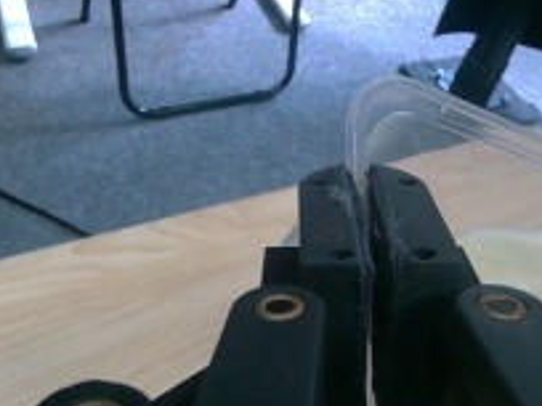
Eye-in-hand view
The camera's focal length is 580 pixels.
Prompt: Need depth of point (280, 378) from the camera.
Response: 6cm

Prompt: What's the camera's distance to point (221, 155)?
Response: 133cm

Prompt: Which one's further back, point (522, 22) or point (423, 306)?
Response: point (522, 22)

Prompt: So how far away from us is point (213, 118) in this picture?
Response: 141cm

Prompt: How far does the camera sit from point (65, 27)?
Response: 153cm

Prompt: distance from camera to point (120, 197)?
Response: 121cm

